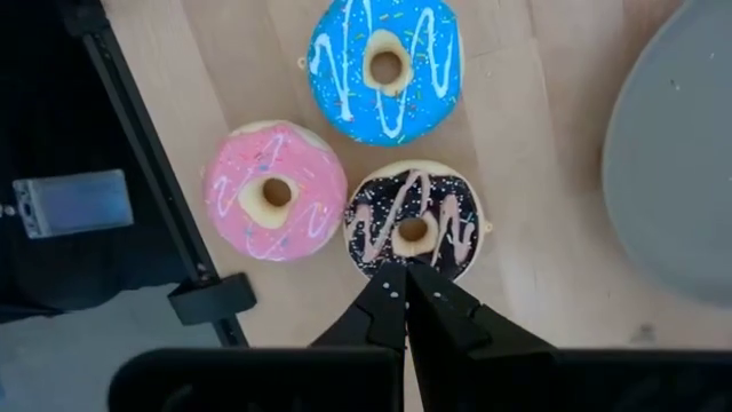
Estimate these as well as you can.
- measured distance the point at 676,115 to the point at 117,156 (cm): 51.1
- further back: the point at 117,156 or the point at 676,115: point at 117,156
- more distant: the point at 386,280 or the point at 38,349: point at 38,349
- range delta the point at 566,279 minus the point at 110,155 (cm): -16.8
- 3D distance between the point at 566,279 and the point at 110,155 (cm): 47.2
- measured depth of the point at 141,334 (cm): 105.6
